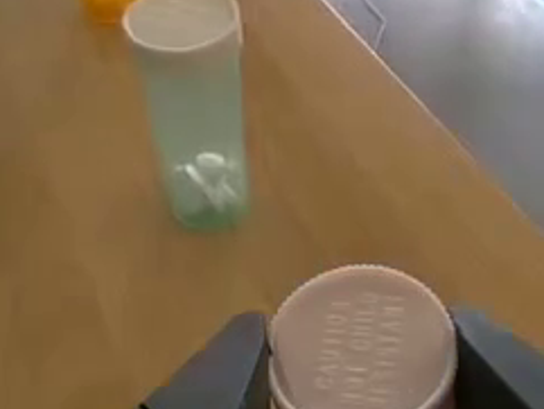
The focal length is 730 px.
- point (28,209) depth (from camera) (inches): 8
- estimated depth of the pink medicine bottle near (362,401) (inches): 4
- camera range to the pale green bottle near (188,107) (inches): 7
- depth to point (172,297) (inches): 7
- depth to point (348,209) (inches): 8
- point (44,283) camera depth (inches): 8
